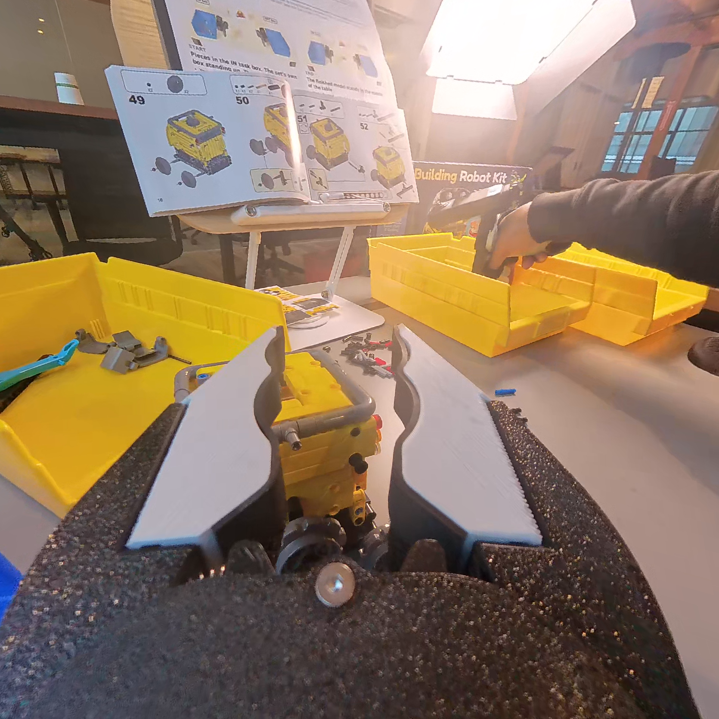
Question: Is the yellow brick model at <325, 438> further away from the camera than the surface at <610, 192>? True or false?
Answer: false

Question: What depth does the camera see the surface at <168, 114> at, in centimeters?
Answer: ~32.3 centimeters

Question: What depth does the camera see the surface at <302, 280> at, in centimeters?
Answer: ~268.7 centimeters

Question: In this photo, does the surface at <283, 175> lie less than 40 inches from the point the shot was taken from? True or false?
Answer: true

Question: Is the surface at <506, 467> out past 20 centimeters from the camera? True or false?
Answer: false

